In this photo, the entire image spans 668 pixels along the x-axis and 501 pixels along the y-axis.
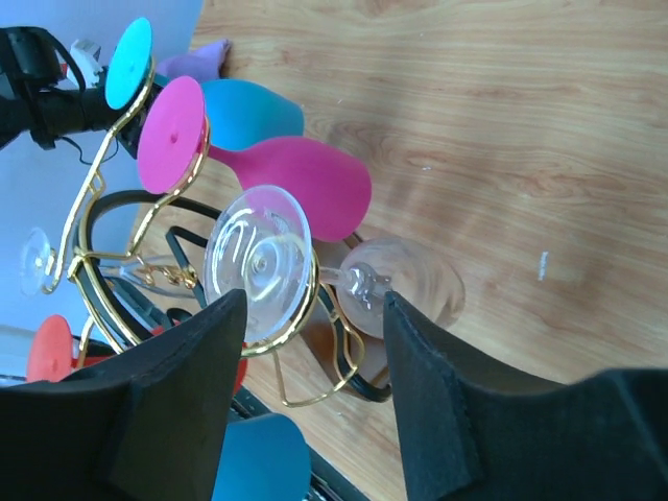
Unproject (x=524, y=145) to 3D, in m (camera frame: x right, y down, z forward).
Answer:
(0.184, -0.097, 0.383)

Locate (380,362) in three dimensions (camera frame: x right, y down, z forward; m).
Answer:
(0.052, 0.120, 0.424)

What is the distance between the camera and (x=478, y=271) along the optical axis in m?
0.39

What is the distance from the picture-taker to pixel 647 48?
1.099 feet

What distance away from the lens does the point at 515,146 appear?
0.39m

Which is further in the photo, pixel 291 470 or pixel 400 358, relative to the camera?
pixel 291 470

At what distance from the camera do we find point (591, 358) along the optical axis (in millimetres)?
329

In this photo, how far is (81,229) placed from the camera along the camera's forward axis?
0.28 m

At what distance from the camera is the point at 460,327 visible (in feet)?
1.30

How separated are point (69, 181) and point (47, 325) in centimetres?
55.9

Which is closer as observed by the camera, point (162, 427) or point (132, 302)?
point (162, 427)

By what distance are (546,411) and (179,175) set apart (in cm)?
23.1

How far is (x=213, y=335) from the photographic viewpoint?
0.350 ft

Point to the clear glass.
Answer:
(265,257)

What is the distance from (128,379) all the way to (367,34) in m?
0.54

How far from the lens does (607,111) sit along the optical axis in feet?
1.13

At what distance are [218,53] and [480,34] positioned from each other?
1.422ft

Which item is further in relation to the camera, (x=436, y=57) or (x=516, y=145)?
(x=436, y=57)
